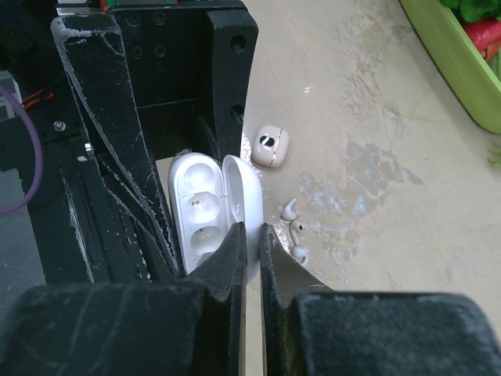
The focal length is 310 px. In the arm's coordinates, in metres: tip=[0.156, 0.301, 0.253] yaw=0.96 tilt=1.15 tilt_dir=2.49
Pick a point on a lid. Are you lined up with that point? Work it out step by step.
Lid: at (244, 189)
Spot straight below the gripper: (240, 258)
Error right in the image ≈ -0.005 m
Error up in the image ≈ 0.016 m
Image right, in the arm's axes = (cos(yaw), sin(yaw)) = (cos(0.96), sin(0.96)) = (0.574, 0.819)
Image up, in the arm's axes = (-sin(yaw), cos(yaw)) = (-0.819, 0.574)
Move = error right × image right + error up × image up = -0.005 × (0.574, 0.819) + 0.016 × (-0.819, 0.574) = (-0.016, 0.005) m
Goal = tip + move = (0.156, 0.301) + (-0.016, 0.005) = (0.140, 0.306) m
Distance to move = √((-0.016)² + 0.005²) = 0.017 m
Lined up (within 0.02 m)? 0.017 < 0.02, so yes
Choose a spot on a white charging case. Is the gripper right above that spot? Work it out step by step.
White charging case: at (213, 197)
Spot straight below the gripper: (240, 258)
Error right in the image ≈ -0.020 m
Error up in the image ≈ 0.016 m
Image right, in the arm's axes = (cos(yaw), sin(yaw)) = (cos(0.96), sin(0.96)) = (0.574, 0.819)
Image up, in the arm's axes = (-sin(yaw), cos(yaw)) = (-0.819, 0.574)
Move = error right × image right + error up × image up = -0.020 × (0.574, 0.819) + 0.016 × (-0.819, 0.574) = (-0.025, -0.007) m
Goal = tip + move = (0.156, 0.301) + (-0.025, -0.007) = (0.131, 0.294) m
Distance to move = √((-0.025)² + (-0.007)²) = 0.026 m
Lined up (within 0.02 m)? 0.026 ≥ 0.02, so no
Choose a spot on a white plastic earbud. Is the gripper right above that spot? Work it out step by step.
White plastic earbud: at (290, 215)
Spot straight below the gripper: (240, 258)
Error right in the image ≈ 0.061 m
Error up in the image ≈ 0.052 m
Image right, in the arm's axes = (cos(yaw), sin(yaw)) = (cos(0.96), sin(0.96)) = (0.574, 0.819)
Image up, in the arm's axes = (-sin(yaw), cos(yaw)) = (-0.819, 0.574)
Move = error right × image right + error up × image up = 0.061 × (0.574, 0.819) + 0.052 × (-0.819, 0.574) = (-0.008, 0.080) m
Goal = tip + move = (0.156, 0.301) + (-0.008, 0.080) = (0.148, 0.381) m
Distance to move = √((-0.008)² + 0.080²) = 0.080 m
Lined up (within 0.02 m)? 0.080 ≥ 0.02, so no
